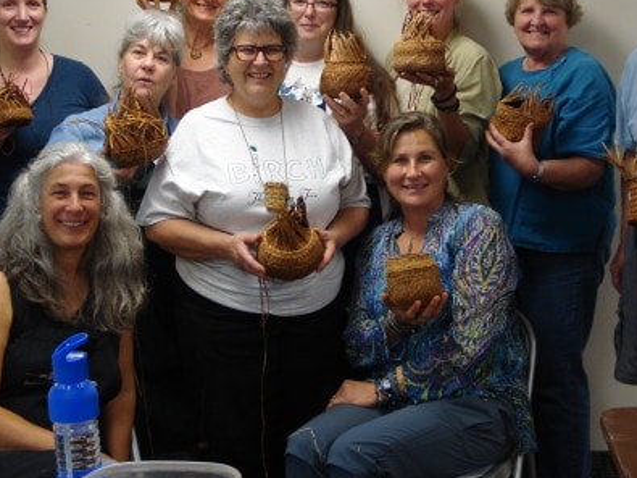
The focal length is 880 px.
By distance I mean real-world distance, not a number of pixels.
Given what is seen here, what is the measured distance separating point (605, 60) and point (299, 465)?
5.71ft

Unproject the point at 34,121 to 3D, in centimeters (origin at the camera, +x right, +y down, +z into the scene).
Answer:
(-84, -35, 264)

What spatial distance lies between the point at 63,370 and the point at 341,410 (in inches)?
42.8

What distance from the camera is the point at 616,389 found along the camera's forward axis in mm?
3206

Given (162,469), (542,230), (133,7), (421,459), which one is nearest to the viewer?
(162,469)

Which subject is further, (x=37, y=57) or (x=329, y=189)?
(x=37, y=57)

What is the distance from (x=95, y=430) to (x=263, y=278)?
2.91ft

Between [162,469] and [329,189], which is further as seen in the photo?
[329,189]

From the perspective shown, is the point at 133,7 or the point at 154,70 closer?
the point at 154,70

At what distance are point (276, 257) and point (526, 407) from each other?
2.60 feet

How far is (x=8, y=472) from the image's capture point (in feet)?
5.63

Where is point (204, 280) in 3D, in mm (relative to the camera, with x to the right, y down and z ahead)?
(-301, 108, 2358)

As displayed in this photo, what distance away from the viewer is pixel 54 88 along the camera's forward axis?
2.70 meters

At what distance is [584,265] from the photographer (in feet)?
8.80

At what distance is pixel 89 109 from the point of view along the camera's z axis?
2.75m

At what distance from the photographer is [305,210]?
2.26 m

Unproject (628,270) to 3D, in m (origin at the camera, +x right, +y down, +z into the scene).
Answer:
(0.90, 0.09, 2.53)

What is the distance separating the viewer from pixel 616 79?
2990 millimetres

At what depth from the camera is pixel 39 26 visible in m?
2.74

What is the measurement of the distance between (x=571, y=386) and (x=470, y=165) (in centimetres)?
76

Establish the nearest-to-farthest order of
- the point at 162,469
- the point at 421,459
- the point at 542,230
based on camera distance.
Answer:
the point at 162,469, the point at 421,459, the point at 542,230

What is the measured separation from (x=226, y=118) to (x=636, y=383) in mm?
1400

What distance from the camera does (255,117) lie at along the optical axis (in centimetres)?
235
